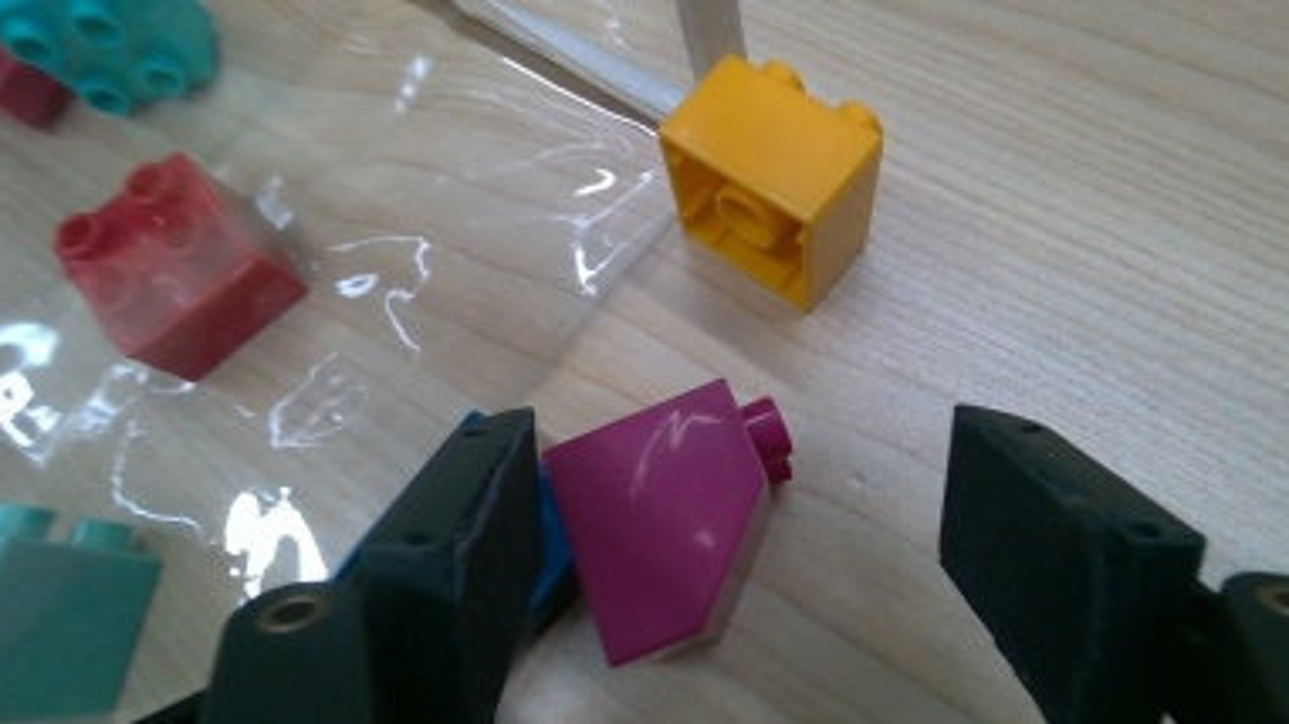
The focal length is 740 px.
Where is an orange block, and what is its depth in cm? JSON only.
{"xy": [776, 181], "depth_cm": 11.3}
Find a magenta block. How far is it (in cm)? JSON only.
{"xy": [668, 509], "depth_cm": 10.0}
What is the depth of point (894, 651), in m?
0.119
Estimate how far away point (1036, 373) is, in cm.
12.9
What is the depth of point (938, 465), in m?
0.127
